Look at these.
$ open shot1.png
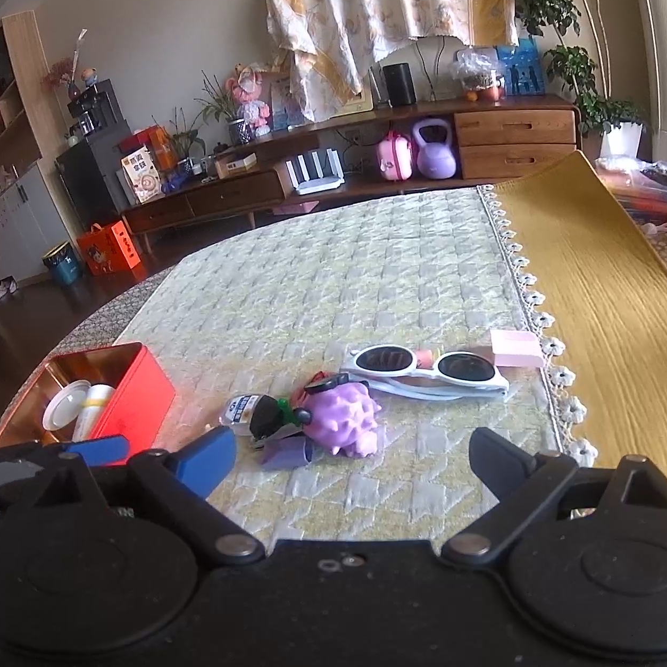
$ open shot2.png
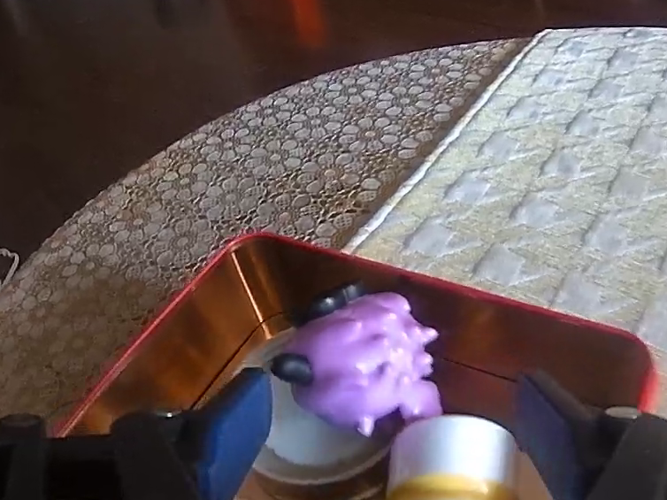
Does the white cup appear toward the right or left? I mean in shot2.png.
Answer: Right
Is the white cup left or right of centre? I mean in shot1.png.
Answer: Left
